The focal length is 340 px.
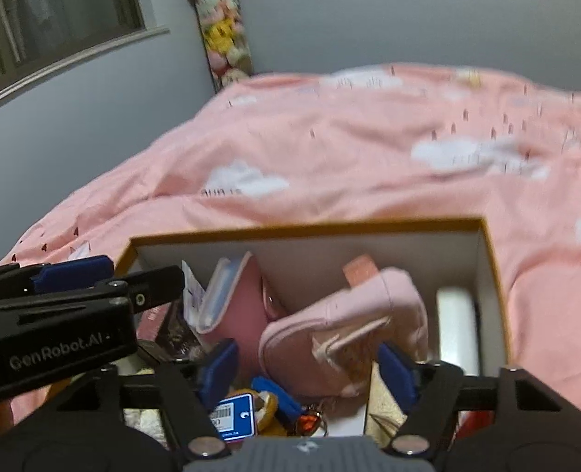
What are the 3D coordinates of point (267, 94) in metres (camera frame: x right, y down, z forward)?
(-0.076, -0.437, 1.009)

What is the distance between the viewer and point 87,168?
1.41 meters

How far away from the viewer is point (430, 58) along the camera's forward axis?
5.448ft

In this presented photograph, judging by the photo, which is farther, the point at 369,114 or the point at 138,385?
the point at 369,114

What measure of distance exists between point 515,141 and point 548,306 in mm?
389

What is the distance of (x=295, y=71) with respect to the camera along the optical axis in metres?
2.04

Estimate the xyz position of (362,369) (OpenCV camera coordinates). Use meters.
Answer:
(0.050, 0.091, 0.223)

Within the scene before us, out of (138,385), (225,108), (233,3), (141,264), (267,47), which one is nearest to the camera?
(138,385)

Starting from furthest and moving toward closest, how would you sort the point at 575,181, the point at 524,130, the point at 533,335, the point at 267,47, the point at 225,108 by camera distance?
the point at 267,47
the point at 225,108
the point at 524,130
the point at 575,181
the point at 533,335

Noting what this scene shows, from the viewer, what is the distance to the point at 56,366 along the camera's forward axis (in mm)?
84

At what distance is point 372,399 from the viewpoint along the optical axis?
7.61 inches

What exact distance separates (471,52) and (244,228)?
6.349ft

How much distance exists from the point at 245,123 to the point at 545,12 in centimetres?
186.3

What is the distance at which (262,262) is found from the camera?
0.897 feet

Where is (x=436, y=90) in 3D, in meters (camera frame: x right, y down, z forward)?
(0.365, -0.378, 0.777)

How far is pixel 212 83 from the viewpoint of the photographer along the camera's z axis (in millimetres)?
2143

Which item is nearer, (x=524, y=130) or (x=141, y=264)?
(x=141, y=264)

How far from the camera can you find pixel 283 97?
943 mm

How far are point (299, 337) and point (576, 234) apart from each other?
0.37 meters

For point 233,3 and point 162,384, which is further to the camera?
point 233,3

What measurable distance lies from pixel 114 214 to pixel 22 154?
1.01m

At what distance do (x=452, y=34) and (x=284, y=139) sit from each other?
1.65m

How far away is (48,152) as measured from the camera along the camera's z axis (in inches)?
47.42
